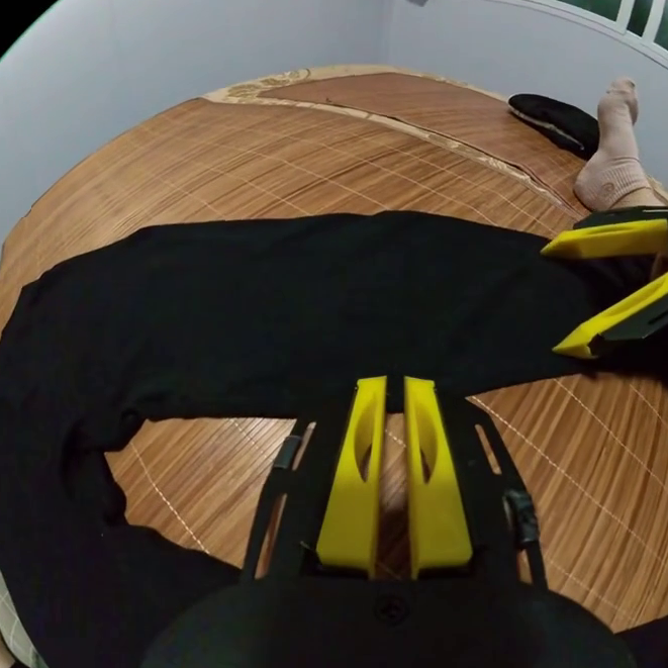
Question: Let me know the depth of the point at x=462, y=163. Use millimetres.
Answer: That's 431 millimetres.

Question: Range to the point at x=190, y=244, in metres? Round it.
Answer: Somewhere near 0.33 metres.

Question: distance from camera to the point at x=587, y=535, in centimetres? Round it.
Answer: Around 13 centimetres.

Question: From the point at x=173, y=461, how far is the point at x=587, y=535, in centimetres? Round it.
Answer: Around 35 centimetres, point to point.

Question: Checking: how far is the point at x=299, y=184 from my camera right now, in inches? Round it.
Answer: It's about 16 inches away.

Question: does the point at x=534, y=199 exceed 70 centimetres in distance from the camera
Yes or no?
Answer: No.

